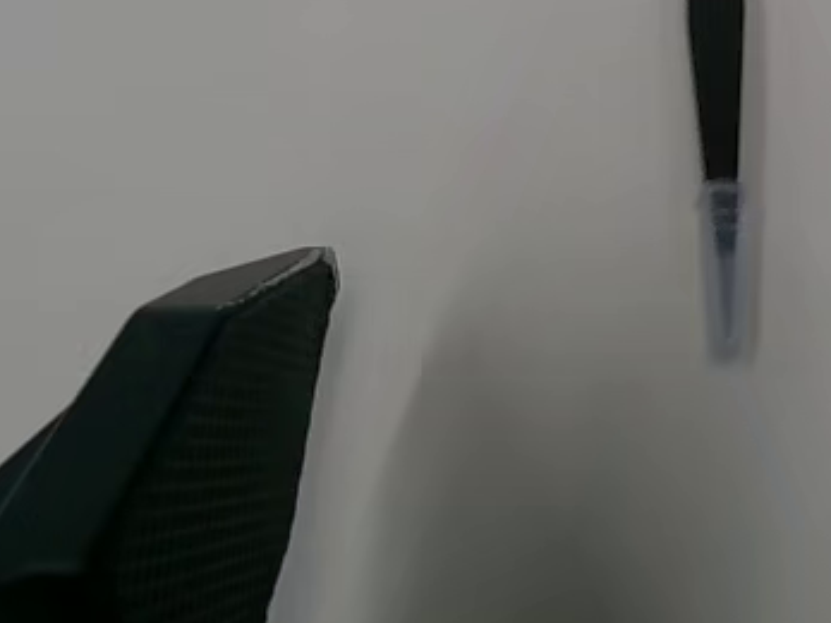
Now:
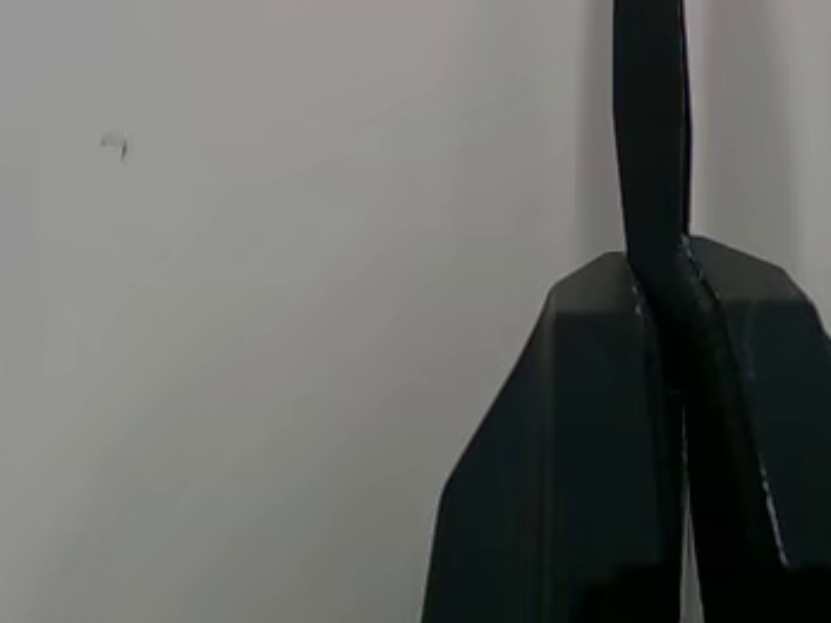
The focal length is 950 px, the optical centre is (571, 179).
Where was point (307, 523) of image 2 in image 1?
[449, 152]
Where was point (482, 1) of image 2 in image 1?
out of view
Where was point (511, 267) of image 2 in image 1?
[592, 3]
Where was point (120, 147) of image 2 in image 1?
out of view
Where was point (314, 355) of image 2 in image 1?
[448, 58]
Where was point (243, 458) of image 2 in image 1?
[400, 118]
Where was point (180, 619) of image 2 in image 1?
[363, 209]
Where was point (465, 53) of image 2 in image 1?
out of view
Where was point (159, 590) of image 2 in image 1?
[346, 194]
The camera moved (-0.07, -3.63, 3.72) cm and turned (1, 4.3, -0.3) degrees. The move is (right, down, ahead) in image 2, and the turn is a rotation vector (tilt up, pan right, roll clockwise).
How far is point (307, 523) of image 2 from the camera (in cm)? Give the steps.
Match in image 1: (449, 152)
Lens distortion: small
Without the rotation = (449, 152) rotated by (-1, -4.3, 0.3) degrees = (376, 168)
Parallax in y = 168 − 523 = -355 px
Pixels from centre = 168 − 179 = -11 px
Depth = (focal length × move down − pixels from centre × move ahead) / parallax = (950 × (-3.63) − (-11) × 3.72) / (-355) = (-3448.5 − (-40.92)) / (-355) = -3407.58 / (-355) = 9.6 cm
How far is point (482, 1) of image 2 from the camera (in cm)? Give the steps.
Match in image 1: out of view, so can't triangulate
Depth by eye ≈ 14.9 cm
